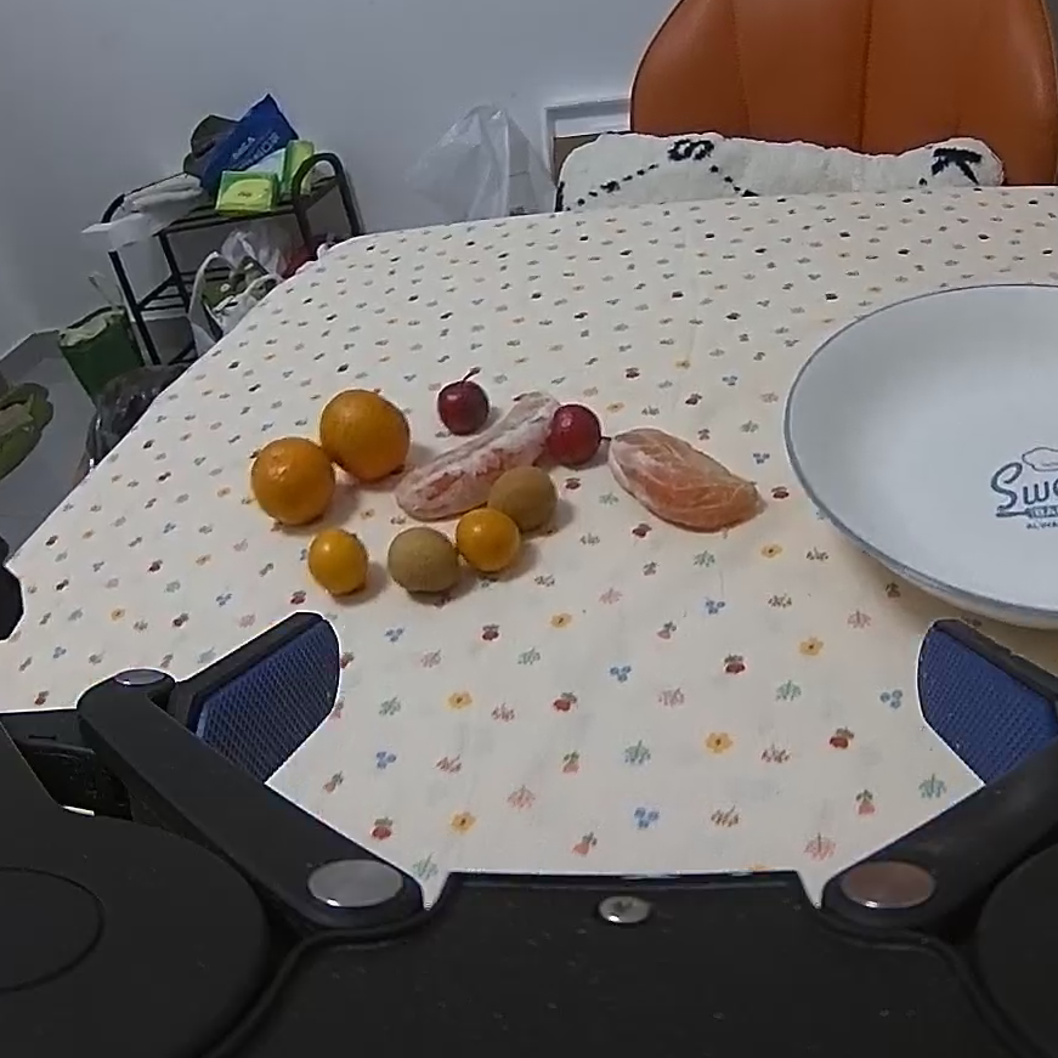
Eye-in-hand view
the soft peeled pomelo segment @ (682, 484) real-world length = 6 cm
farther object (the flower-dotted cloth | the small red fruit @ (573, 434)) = the small red fruit
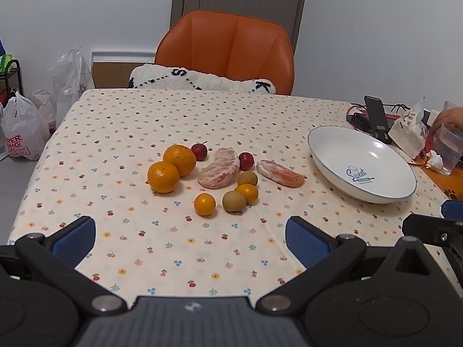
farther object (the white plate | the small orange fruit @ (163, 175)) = the white plate
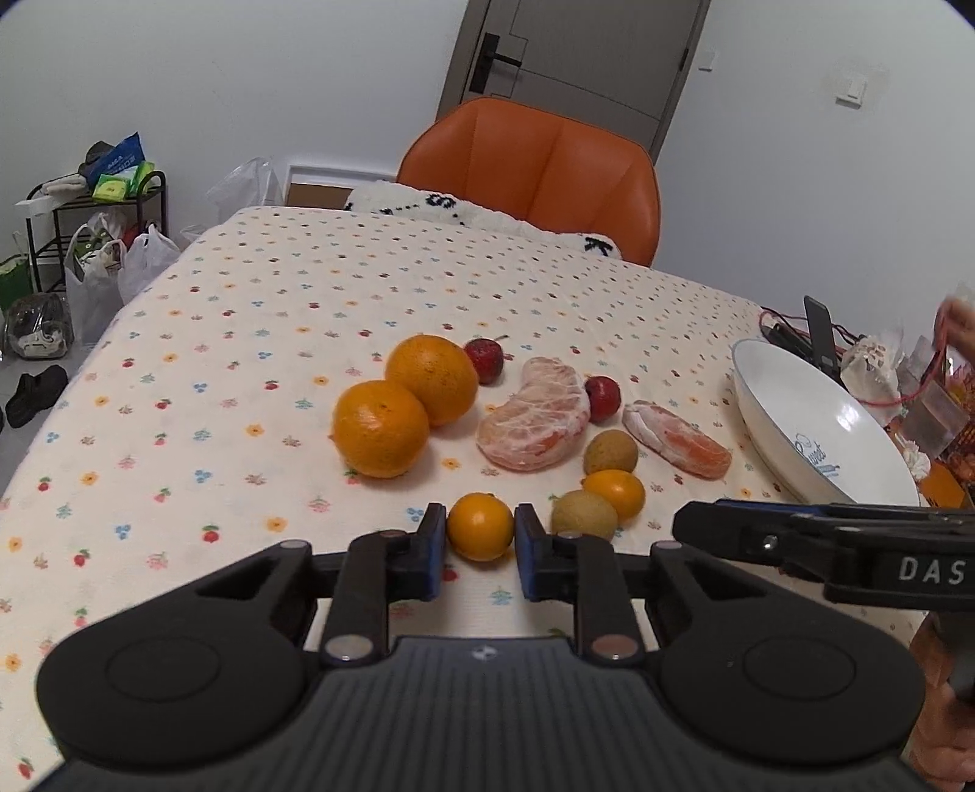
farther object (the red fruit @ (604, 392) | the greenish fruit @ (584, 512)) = the red fruit
